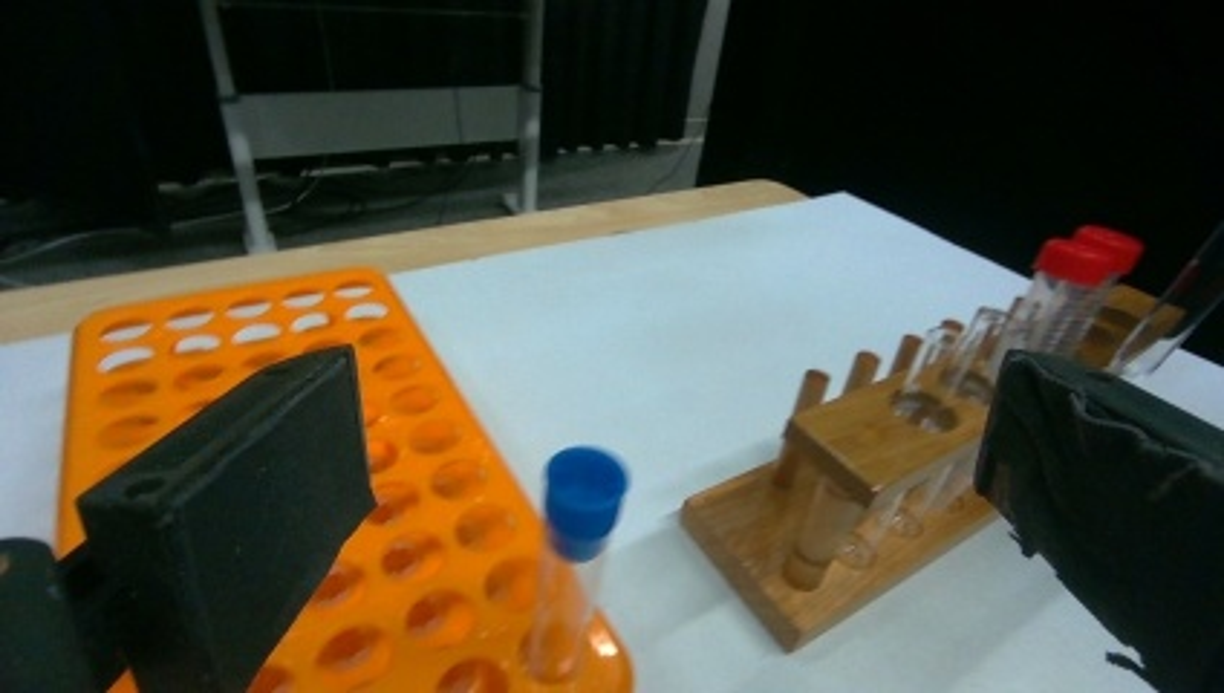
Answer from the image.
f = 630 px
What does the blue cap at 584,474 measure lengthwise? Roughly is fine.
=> ~2 cm
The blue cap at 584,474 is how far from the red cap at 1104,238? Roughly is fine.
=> ~22 cm
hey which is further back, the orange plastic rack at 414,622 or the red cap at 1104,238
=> the red cap
